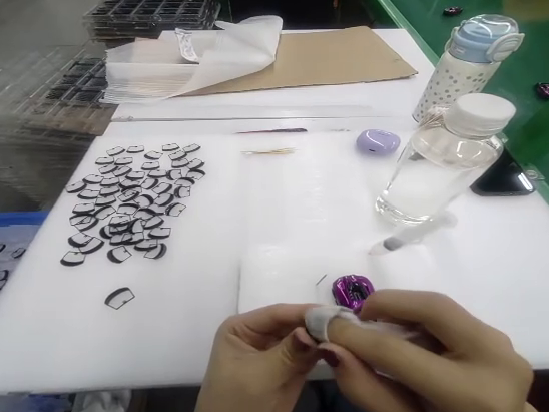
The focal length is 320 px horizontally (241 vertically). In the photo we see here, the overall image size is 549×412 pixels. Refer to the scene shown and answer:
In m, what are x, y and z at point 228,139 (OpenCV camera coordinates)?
(-0.064, -0.126, 0.454)

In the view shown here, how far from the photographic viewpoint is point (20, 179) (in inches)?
39.10

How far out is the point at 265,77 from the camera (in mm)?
591

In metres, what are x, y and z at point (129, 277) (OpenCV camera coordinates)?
(-0.138, 0.091, 0.316)

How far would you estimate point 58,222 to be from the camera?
0.363 meters

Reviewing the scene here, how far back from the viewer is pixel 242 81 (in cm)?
57.9

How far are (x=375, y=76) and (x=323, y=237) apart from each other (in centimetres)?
47.2

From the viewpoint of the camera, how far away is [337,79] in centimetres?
58.6

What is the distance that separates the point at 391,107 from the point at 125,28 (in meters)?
1.047

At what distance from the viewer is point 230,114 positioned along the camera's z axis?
51.7 centimetres

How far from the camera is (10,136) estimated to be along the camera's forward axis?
2.876 feet

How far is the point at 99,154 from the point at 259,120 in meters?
0.239

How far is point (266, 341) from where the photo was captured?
0.647 ft

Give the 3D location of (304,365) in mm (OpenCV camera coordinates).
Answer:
(17, 116, 178)

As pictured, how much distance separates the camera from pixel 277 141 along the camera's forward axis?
1.470 ft
